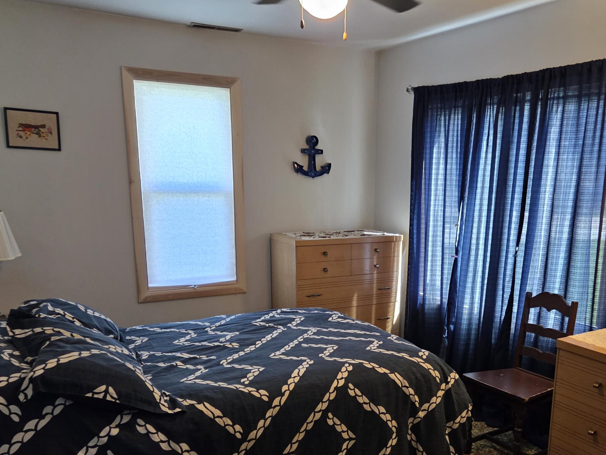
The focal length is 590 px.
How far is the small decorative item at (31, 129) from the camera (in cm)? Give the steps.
Edge pixels: (5, 129), (59, 129)
Actual size: about 32.1 cm
Size in the image = 59 - 5 = 54 px
Distance = focal length * actual size / size in the image = 590 * 32.1 / 54 = 350.7 cm
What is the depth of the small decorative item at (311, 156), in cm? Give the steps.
Edge pixels: (308, 135), (327, 173)
Actual size: about 31.8 cm
Size in the image = sqrt((327 - 308)^2 + (173 - 135)^2) = 42 px
Distance = focal length * actual size / size in the image = 590 * 31.8 / 42 = 446.7 cm
